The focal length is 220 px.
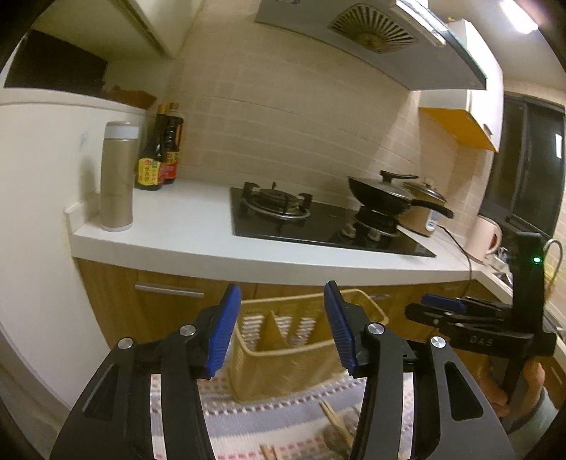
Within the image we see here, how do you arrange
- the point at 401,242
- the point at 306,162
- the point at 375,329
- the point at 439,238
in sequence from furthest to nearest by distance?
the point at 439,238 → the point at 306,162 → the point at 401,242 → the point at 375,329

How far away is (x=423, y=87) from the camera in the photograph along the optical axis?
769mm

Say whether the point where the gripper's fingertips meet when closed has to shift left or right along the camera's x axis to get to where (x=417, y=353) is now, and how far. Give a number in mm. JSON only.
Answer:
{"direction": "right", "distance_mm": 53}

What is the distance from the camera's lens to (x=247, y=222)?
20.42 inches

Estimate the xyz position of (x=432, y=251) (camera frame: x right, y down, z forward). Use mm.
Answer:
(619, 67, 751)

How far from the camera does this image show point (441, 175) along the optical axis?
1.17 m

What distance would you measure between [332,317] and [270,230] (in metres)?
0.43

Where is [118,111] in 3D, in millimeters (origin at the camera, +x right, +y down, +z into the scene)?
(-408, -306, 356)

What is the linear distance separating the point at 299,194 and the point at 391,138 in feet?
2.29

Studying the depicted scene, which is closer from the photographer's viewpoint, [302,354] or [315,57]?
[302,354]

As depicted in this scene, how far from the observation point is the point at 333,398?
0.26m

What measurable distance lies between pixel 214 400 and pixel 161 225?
0.34m

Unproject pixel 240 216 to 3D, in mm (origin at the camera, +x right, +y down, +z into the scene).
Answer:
(-107, -46, 540)

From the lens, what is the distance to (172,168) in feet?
2.20

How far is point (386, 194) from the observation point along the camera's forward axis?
2.213 feet

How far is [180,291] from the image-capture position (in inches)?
14.74

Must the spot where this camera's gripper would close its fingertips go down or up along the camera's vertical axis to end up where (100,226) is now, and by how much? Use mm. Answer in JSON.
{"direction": "up", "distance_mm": 51}

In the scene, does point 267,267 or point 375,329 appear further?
point 267,267

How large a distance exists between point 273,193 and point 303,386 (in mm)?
558

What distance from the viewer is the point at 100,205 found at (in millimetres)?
300

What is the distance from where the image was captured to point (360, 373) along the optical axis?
6.2 cm

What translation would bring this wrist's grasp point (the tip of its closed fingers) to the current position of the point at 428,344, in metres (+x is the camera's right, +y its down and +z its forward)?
(0.056, 0.007, -0.069)

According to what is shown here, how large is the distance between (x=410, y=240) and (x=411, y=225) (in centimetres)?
27.1

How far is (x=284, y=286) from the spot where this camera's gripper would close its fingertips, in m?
0.31

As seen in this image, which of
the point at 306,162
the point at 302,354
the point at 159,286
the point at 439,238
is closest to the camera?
the point at 302,354

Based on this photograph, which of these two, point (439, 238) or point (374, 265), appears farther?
point (439, 238)

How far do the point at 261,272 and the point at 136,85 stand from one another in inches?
34.91
